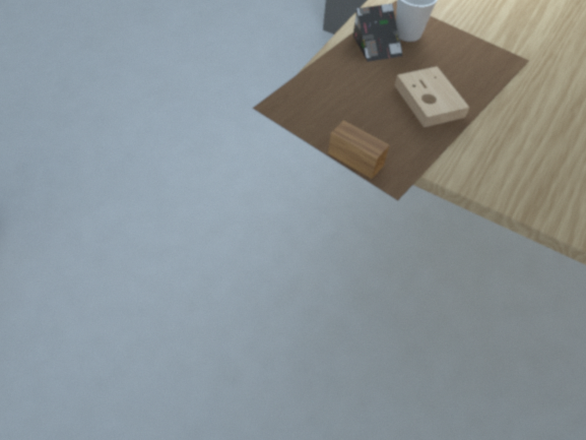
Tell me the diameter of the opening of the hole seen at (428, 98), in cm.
2.8 centimetres

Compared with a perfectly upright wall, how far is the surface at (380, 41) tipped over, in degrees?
54 deg

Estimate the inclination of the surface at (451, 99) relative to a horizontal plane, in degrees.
0 deg

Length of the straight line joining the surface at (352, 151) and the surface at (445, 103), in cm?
22.5 centimetres

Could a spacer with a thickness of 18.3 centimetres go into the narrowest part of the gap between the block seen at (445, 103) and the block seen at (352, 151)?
no

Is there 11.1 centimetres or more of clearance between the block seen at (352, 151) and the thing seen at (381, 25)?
yes

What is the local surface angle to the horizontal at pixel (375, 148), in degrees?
0 deg

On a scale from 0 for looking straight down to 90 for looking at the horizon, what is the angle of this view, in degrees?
35 deg

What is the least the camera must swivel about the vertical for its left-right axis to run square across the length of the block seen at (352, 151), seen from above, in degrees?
55 deg

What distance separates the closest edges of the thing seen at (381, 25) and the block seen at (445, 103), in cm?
7.7 centimetres

